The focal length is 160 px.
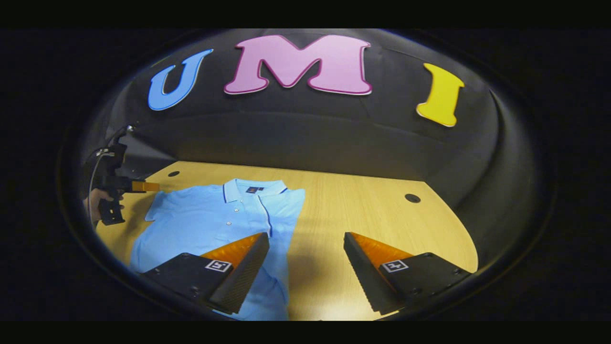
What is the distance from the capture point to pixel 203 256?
0.255 ft

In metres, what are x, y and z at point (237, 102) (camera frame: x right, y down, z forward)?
(-0.201, -0.242, 0.366)

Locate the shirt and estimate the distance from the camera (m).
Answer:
(210, 224), 0.269 m

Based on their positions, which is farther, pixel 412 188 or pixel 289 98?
pixel 412 188

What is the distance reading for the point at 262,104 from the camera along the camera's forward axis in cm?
37.2

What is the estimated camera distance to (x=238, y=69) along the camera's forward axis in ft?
0.943

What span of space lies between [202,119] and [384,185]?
2.293 feet

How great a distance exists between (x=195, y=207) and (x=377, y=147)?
56.8 cm

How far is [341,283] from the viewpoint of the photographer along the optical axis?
0.179 m

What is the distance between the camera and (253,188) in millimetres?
411

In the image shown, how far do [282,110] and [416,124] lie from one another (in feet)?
1.381

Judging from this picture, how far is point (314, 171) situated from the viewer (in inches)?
21.15

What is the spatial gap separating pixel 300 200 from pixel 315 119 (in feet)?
0.835

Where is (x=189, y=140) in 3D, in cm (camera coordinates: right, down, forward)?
(-47.8, -16.5, 47.2)

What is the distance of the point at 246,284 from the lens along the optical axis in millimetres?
70

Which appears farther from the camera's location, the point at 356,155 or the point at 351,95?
the point at 356,155

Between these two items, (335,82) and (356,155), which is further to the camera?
(356,155)

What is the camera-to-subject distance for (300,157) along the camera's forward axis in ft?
1.634
